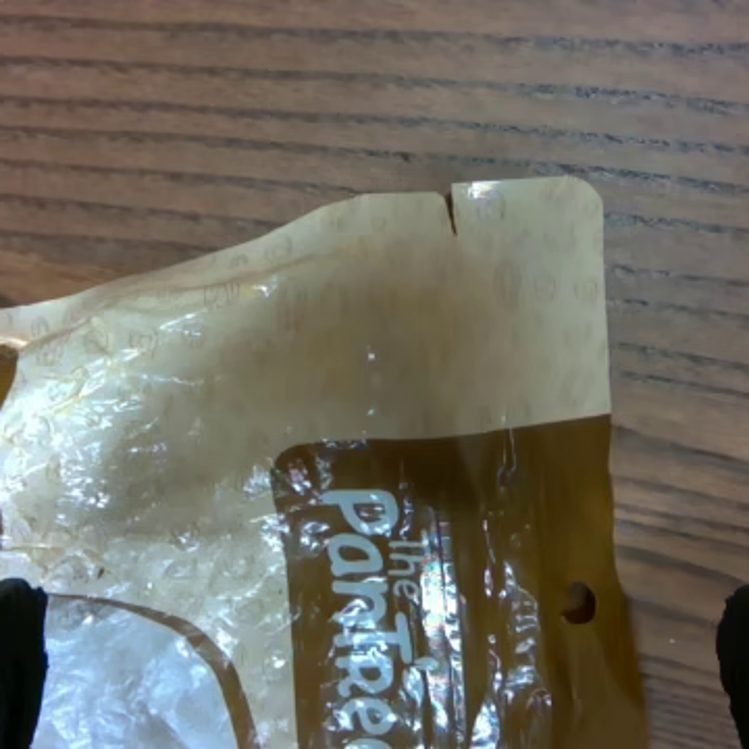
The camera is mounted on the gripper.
the packet left-right relation to gripper	Left
forward reach from the gripper tips to the packet	1.1 in
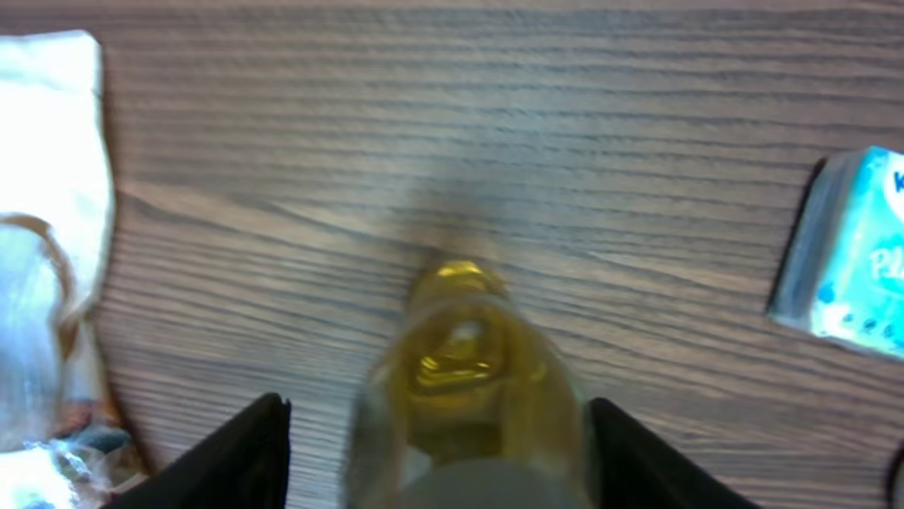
the teal packet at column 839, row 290 left-right relation to gripper	Right
forward reach from the gripper tips to the teal packet	3.2 in
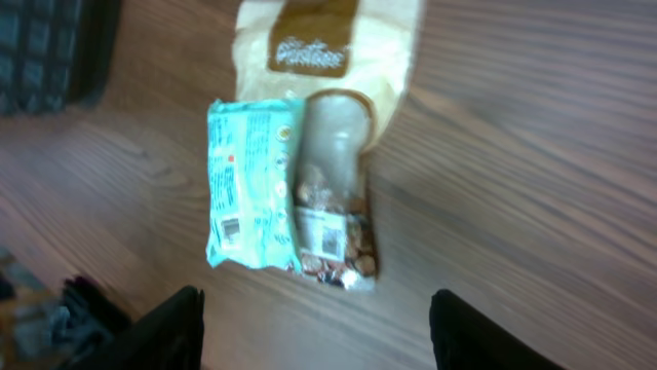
the teal packet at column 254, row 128 left-right relation to gripper	Left
forward reach from the gripper tips to the teal packet	6.3 in
